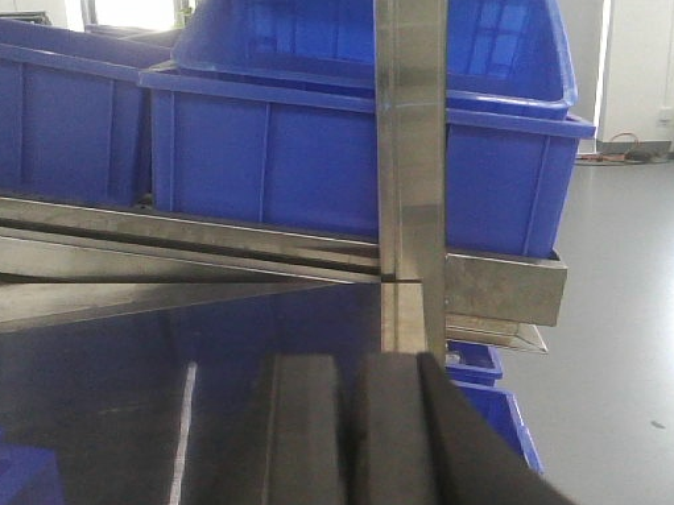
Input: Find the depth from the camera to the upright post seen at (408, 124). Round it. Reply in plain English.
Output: 59 centimetres, roughly.
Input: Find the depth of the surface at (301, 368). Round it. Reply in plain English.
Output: 11 centimetres, roughly.
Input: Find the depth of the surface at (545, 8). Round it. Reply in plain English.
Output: 82 centimetres, roughly.
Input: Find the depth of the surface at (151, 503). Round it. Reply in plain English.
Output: 36 centimetres, roughly.
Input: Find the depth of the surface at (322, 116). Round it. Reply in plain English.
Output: 67 centimetres, roughly.
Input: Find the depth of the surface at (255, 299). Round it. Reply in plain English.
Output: 62 centimetres, roughly.
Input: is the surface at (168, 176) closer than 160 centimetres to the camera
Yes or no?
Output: yes
